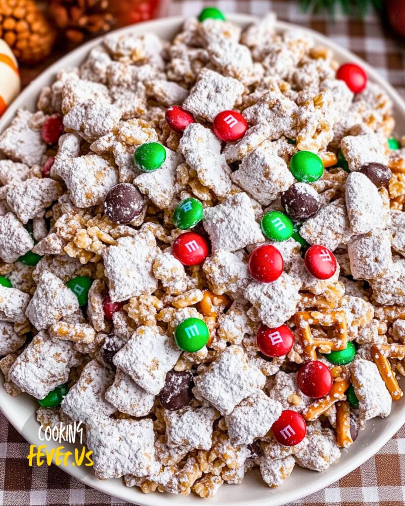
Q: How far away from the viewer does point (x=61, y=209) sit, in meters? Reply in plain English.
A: From where the picture was taken, point (x=61, y=209) is about 0.334 meters away.
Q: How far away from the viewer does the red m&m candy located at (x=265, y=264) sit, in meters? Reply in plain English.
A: From where the picture was taken, the red m&m candy located at (x=265, y=264) is about 0.311 meters away.
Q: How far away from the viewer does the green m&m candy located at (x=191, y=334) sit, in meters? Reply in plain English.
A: From where the picture was taken, the green m&m candy located at (x=191, y=334) is about 0.307 meters away.
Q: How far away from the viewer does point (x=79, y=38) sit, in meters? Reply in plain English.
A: From where the picture was taken, point (x=79, y=38) is about 0.426 meters away.
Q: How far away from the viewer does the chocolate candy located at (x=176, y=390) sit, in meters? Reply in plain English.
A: From where the picture was taken, the chocolate candy located at (x=176, y=390) is about 0.316 meters away.
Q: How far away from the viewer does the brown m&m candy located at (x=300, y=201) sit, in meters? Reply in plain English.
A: From where the picture was taken, the brown m&m candy located at (x=300, y=201) is about 0.320 meters away.
